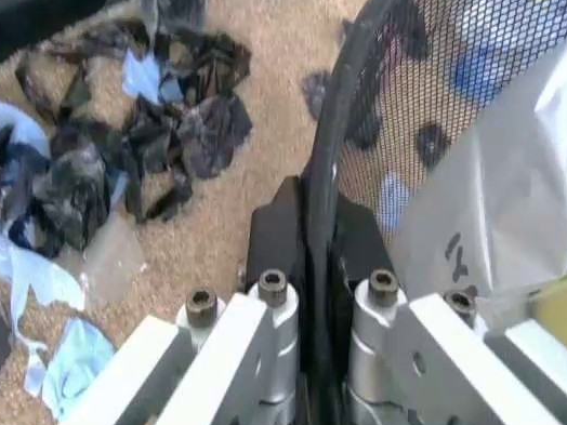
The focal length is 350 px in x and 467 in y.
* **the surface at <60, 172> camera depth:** 290 mm
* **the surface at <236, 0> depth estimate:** 419 mm
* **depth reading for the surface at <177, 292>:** 328 mm
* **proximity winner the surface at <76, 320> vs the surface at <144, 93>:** the surface at <76, 320>
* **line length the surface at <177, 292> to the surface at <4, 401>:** 141 mm
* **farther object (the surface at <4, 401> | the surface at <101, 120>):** the surface at <101, 120>
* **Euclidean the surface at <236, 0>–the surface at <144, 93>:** 152 mm
